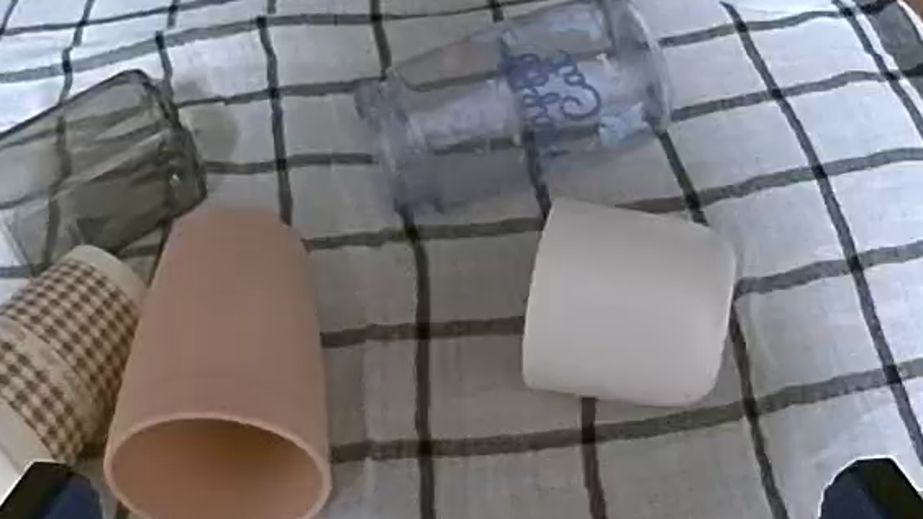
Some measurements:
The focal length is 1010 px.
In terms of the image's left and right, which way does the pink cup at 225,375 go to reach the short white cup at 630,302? right
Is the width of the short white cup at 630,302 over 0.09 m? no
